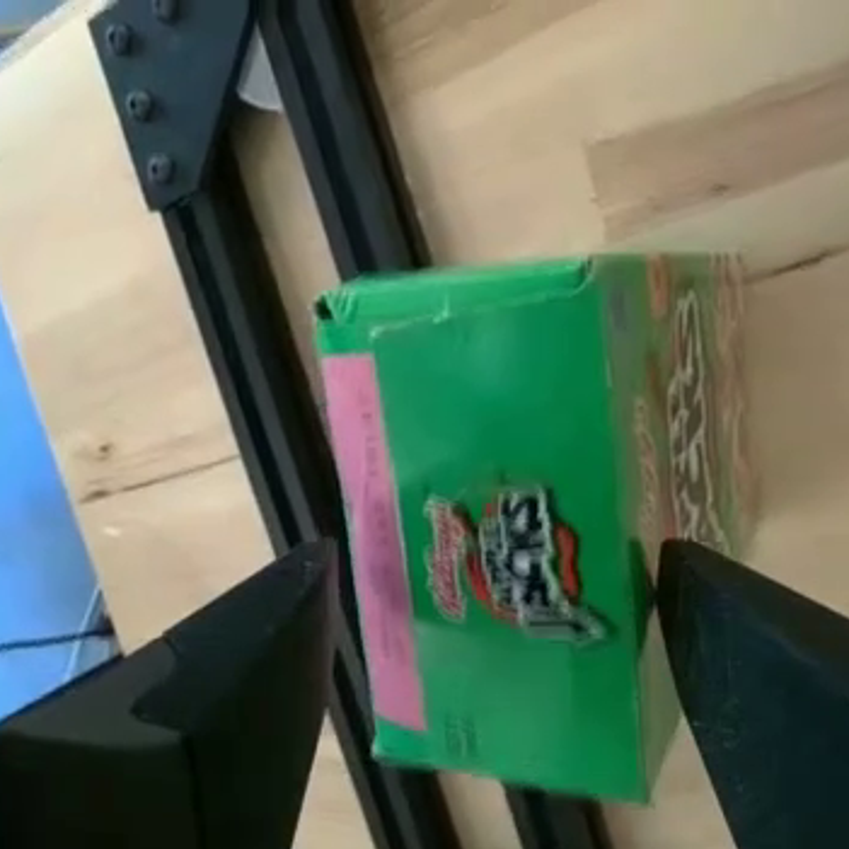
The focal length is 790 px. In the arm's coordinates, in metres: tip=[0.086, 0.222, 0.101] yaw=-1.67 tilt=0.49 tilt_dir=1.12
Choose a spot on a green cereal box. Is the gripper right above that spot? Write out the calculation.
Green cereal box: at (530, 518)
Spot straight below the gripper: (510, 578)
Offset right in the image ≈ 0.005 m
Offset up in the image ≈ 0.012 m
Image right, in the arm's axes = (cos(yaw), sin(yaw)) = (cos(-1.67), sin(-1.67)) = (-0.099, -0.995)
Image up, in the arm's axes = (-sin(yaw), cos(yaw)) = (0.995, -0.099)
Move = offset right · image right + offset up · image up = 0.005 · (-0.099, -0.995) + 0.012 · (0.995, -0.099) = (0.011, -0.006) m
Target = tip + move = (0.086, 0.222) + (0.011, -0.006) = (0.097, 0.216) m
Length of the move = √(0.011² + (-0.006)²) = 0.013 m
Lined up (within 0.02 m)? 0.013 < 0.02, so yes
